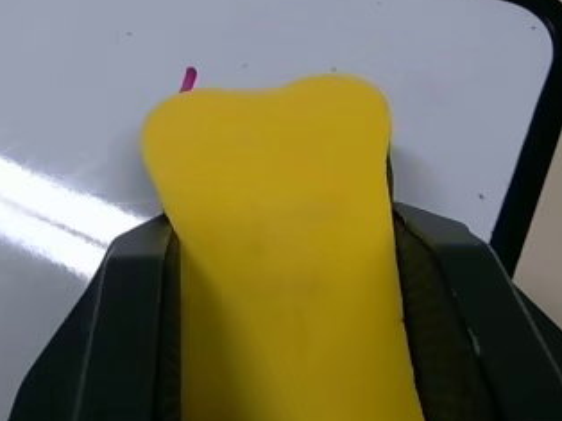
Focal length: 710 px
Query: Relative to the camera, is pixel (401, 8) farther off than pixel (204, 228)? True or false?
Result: True
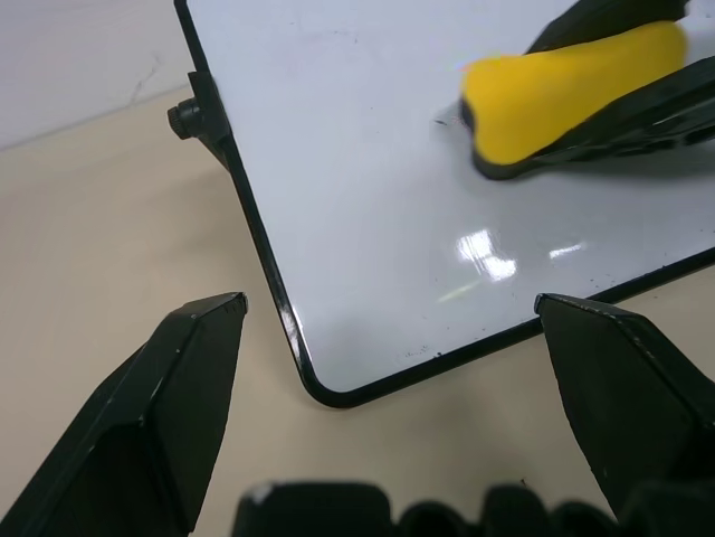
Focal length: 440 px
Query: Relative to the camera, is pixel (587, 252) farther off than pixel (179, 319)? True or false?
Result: True
